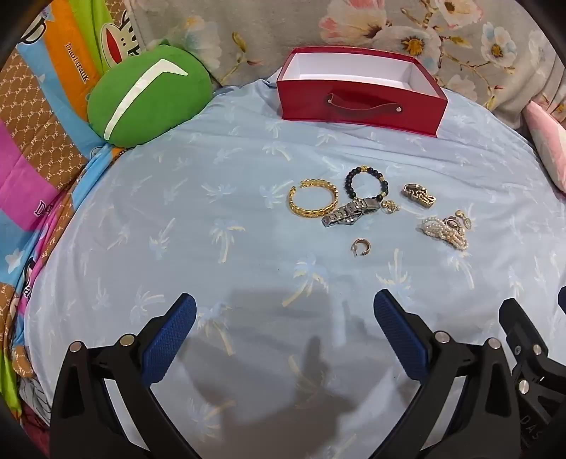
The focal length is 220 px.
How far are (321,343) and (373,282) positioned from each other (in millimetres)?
71

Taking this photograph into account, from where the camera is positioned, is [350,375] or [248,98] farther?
[248,98]

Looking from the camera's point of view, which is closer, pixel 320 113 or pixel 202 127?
pixel 320 113

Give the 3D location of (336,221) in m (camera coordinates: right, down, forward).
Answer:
(0.057, -0.008, 0.226)

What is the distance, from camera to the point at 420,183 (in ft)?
0.822

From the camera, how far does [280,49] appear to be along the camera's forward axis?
0.440 meters

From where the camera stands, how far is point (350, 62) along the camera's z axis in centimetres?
43.2

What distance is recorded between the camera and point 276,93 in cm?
47.3

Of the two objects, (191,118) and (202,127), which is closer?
(202,127)

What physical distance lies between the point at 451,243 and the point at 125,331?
37.2 centimetres

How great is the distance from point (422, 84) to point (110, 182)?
74.0cm

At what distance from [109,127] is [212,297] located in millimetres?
509

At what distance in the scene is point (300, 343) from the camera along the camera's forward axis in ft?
0.518

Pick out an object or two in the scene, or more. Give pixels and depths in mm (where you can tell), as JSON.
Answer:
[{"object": "bed", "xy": [212, 197], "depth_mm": 274}, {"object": "gold bangle", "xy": [313, 197]}, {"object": "red box", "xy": [357, 102], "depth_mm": 329}]

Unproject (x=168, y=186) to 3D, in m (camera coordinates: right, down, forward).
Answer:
(-0.179, -0.067, 0.304)

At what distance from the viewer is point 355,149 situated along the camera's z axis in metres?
0.305

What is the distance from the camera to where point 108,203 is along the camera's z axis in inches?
12.06

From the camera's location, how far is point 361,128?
1.155ft
